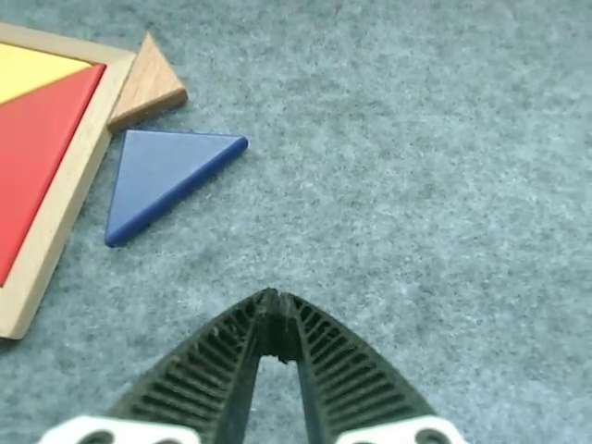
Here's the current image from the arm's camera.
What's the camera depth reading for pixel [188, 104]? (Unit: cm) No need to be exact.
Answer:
18
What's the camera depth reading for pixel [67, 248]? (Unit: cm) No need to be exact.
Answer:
16
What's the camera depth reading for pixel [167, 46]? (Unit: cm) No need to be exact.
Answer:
19
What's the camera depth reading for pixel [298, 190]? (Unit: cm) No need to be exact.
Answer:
17
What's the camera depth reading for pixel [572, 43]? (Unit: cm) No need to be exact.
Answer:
20
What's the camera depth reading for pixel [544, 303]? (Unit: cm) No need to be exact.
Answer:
16
